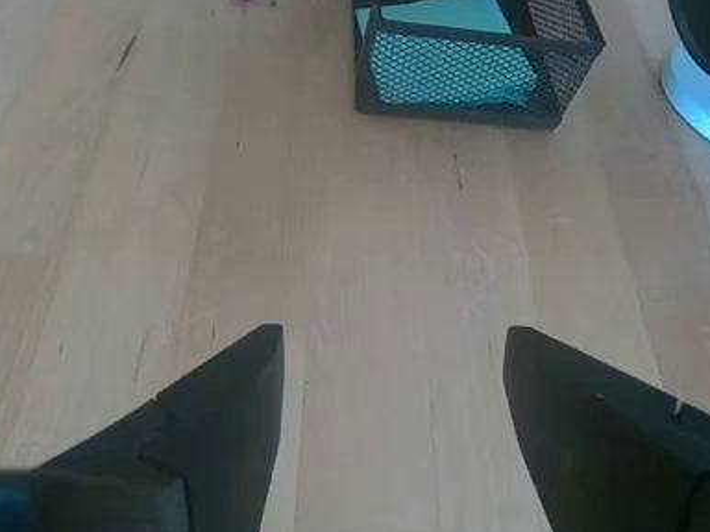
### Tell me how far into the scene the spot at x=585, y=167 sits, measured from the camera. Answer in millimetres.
About 297 millimetres

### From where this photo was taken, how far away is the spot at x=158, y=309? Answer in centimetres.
About 22.3 centimetres

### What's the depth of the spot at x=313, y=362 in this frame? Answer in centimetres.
About 22.0 centimetres

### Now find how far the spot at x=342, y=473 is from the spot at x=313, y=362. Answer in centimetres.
About 4.1 centimetres

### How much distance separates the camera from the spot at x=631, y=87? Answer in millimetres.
About 336 millimetres

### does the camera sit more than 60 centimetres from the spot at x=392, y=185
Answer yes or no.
No

